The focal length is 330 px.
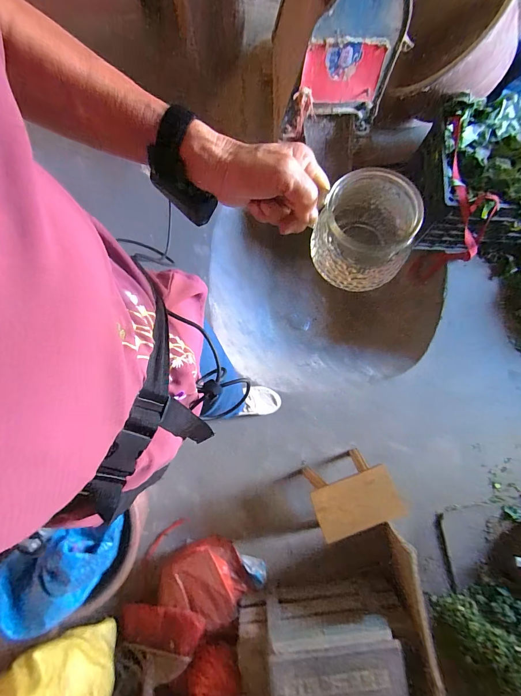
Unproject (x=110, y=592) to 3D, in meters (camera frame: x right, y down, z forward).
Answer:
(-0.422, 0.686, 0.915)

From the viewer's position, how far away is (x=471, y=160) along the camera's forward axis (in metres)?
1.13

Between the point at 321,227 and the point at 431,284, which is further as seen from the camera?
the point at 431,284

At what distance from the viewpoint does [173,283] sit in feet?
1.34

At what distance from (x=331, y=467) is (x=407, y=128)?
138.0 centimetres

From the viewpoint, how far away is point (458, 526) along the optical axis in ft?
3.66

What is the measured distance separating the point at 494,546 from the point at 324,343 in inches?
37.76

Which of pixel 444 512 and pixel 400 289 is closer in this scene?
pixel 444 512

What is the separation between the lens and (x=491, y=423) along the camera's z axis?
118.1cm

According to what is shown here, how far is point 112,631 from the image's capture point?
1019 mm

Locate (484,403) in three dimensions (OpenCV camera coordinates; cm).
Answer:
(81.3, 20.2, 118.2)

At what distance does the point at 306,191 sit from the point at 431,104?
51.61 inches

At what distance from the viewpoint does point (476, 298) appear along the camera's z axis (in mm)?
1322

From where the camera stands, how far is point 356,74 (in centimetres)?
102.3

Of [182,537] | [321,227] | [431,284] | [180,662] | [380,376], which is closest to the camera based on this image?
[321,227]

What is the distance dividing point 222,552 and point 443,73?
1.75 m

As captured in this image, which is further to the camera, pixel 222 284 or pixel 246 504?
pixel 222 284

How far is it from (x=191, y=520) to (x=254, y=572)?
27.2 cm

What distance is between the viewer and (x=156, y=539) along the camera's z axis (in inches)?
45.19

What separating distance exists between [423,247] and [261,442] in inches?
40.59

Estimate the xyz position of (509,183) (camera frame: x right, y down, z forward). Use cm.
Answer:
(80.9, -53.4, 105.7)

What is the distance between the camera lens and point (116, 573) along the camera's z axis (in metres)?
0.93

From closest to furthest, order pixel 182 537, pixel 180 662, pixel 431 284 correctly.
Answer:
pixel 180 662
pixel 182 537
pixel 431 284
